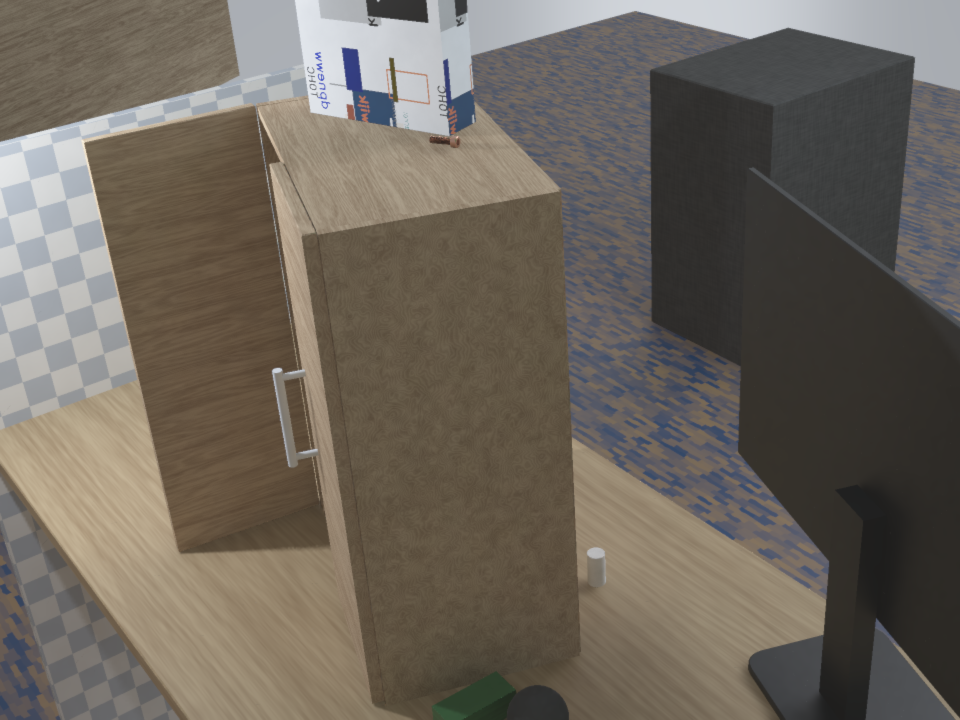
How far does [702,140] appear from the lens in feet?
11.884

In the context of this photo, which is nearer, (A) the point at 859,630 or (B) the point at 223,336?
(A) the point at 859,630

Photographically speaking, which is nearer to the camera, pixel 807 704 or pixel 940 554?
pixel 940 554

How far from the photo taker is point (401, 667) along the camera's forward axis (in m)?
1.431

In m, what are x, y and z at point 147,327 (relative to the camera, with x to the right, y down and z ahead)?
(-0.406, -0.040, 1.570)

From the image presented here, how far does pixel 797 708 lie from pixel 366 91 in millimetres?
819

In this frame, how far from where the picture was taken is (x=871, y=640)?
1.312m

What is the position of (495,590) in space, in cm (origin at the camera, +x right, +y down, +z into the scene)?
(1.7, 25.4, 141.9)

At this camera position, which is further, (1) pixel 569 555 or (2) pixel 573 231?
(2) pixel 573 231

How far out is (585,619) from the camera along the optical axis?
155.4cm

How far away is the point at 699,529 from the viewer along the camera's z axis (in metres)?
1.692

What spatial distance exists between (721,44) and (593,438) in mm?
3810

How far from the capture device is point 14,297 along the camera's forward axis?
6.489 feet

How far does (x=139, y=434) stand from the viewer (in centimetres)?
200.1

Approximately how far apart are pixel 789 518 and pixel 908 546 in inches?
78.78

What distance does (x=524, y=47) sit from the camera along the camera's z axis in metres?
6.935

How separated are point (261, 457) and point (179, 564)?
17.7cm

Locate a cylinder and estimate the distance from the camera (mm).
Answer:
[596,567], 1589 mm
